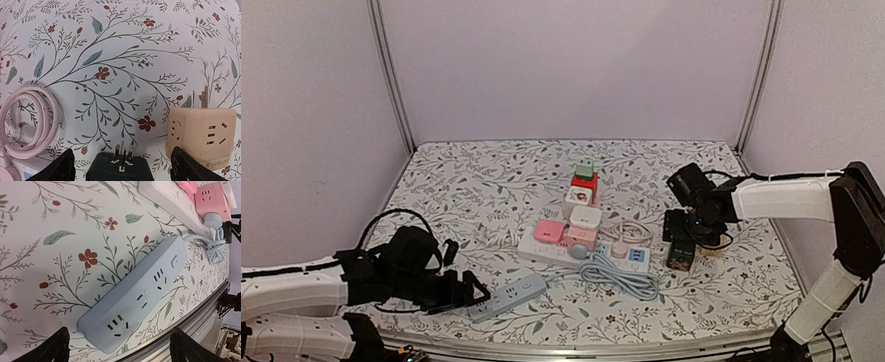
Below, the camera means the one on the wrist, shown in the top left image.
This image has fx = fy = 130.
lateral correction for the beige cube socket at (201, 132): right: 0.061 m
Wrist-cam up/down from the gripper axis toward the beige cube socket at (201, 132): up
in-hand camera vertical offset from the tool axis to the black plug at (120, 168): down: 0.022 m
